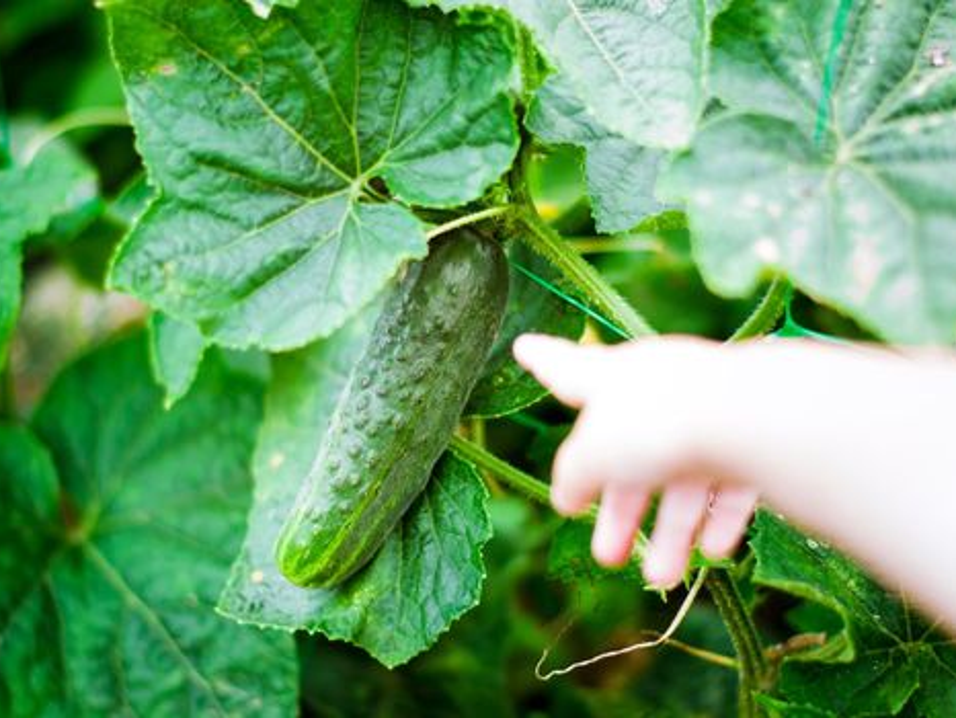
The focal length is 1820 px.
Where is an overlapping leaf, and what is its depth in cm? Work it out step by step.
Pixel: (401, 565)
Edge pixels: (277, 360), (421, 651)
Size in the image = sqrt((421 - 277)^2 + (651 - 360)^2) = 325 px
True size: about 10.0 cm
Depth = focal length * true size / size in the image = 1820 * 10.0 / 325 = 56.0 cm
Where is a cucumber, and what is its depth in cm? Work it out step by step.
Pixel: (396, 411)
Edge pixels: (306, 583), (487, 238)
Size in the image = sqrt((487 - 306)^2 + (583 - 238)^2) = 390 px
True size: about 11.5 cm
Depth = focal length * true size / size in the image = 1820 * 11.5 / 390 = 53.7 cm
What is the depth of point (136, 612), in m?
0.71
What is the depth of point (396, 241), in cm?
50.5
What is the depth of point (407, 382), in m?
0.54
